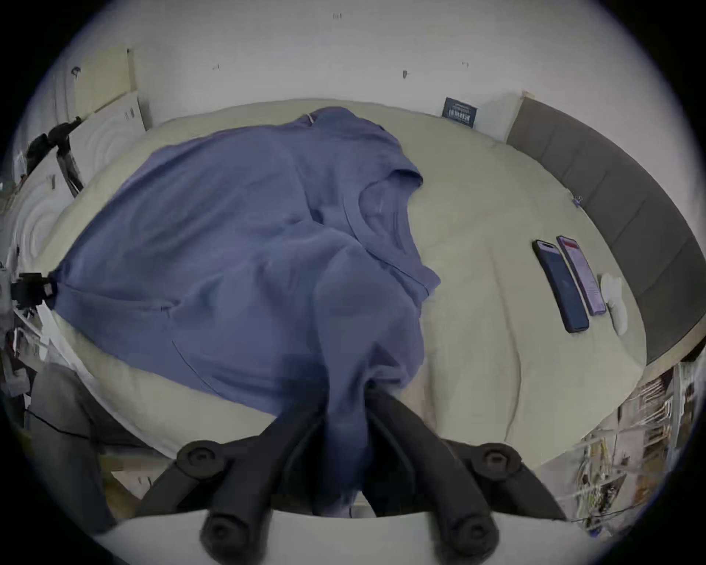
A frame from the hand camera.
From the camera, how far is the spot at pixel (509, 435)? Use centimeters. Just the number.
10.7
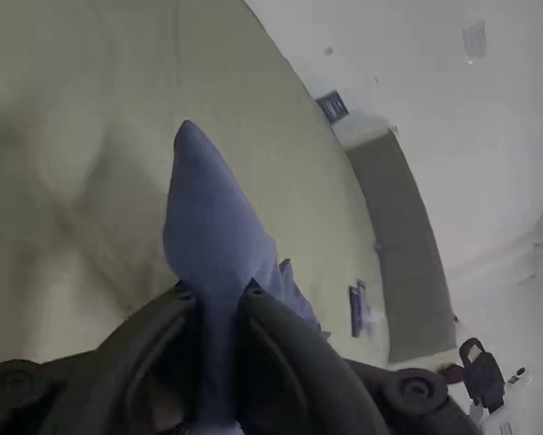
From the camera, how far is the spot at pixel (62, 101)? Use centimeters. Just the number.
16.1
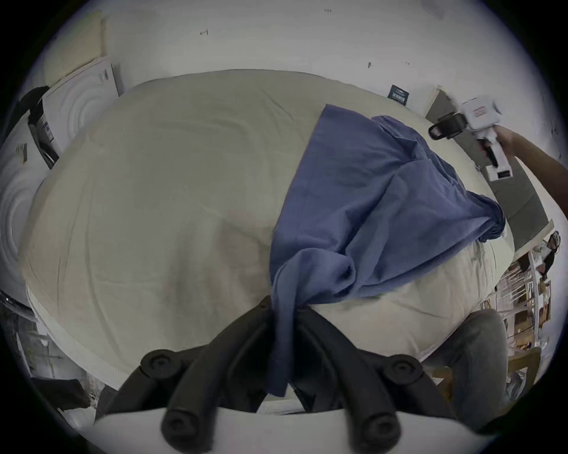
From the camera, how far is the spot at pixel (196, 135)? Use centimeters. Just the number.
21.0
